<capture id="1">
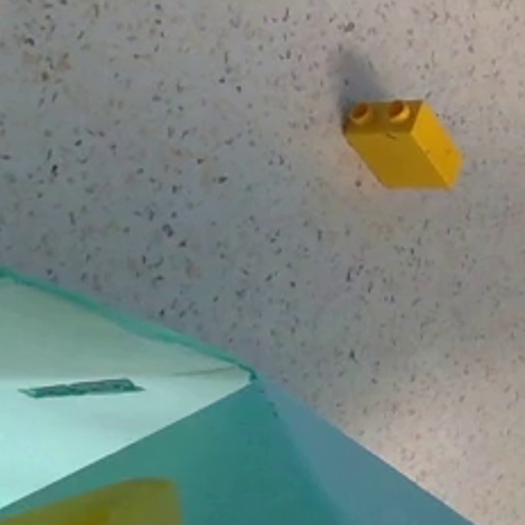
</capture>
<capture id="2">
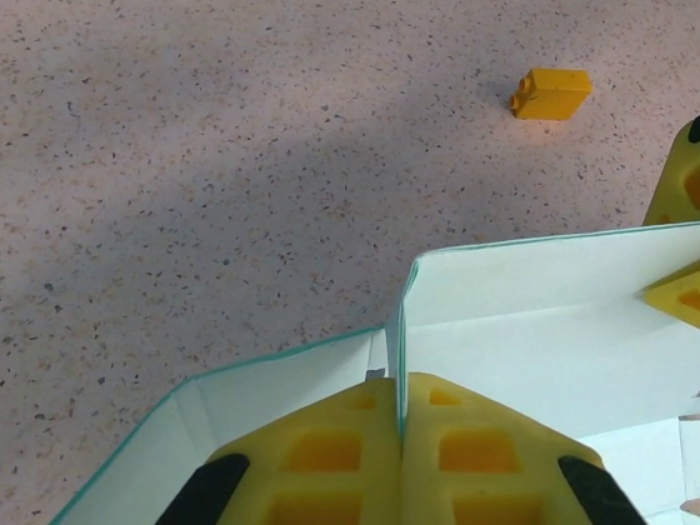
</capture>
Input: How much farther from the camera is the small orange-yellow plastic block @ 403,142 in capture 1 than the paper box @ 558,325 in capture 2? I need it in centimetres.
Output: 20.3cm.
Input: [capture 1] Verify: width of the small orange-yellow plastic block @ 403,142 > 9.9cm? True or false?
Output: False.
